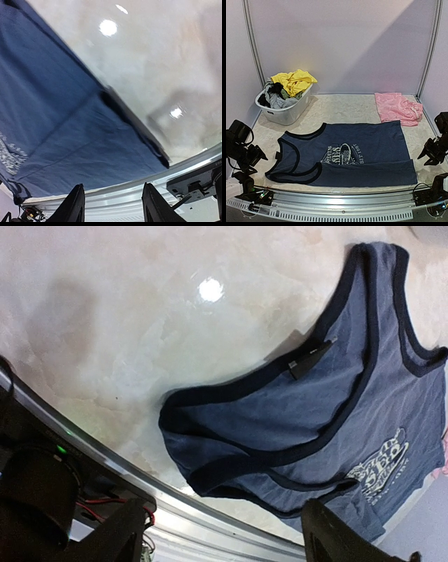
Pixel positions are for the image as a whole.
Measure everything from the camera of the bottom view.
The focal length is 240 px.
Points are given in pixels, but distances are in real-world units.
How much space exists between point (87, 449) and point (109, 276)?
12.8 centimetres

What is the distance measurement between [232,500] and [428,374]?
0.351 m

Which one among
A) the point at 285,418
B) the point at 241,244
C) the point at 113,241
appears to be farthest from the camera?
the point at 285,418

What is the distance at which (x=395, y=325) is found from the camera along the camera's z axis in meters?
0.217

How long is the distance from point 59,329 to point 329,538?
181 millimetres

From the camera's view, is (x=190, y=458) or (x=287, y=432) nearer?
(x=190, y=458)

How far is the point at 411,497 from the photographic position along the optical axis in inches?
19.69

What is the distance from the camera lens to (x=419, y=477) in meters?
0.449

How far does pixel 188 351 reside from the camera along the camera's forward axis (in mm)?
162

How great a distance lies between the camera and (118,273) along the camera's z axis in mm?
129

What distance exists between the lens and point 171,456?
17.8cm

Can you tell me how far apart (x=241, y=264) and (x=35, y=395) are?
0.176 metres

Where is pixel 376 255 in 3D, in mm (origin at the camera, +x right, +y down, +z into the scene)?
(148, -129, 170)

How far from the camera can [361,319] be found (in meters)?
0.198

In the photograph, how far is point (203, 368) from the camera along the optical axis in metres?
0.170

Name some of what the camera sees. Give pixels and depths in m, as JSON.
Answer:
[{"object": "small black neck label", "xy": [308, 359], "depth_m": 0.170}]

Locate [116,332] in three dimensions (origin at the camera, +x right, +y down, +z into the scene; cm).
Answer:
(-6.9, -3.8, 14.2)

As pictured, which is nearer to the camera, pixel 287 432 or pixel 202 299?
pixel 202 299
